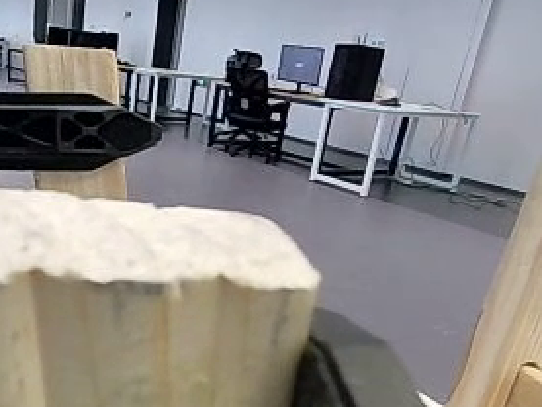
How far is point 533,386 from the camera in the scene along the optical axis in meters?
0.24

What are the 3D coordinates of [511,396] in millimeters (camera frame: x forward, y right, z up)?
(250, 91, -76)

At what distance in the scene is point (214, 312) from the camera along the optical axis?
0.231ft

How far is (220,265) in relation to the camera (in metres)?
0.07

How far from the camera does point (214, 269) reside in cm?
7.1

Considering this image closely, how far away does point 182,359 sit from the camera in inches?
2.79

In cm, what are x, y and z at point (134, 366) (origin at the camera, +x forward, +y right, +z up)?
(6.9, -1.6, -2.0)

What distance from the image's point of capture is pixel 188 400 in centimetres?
7.3

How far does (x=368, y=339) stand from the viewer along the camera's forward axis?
7.8cm

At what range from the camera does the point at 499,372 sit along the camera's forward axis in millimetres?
250

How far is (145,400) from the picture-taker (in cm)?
7.1
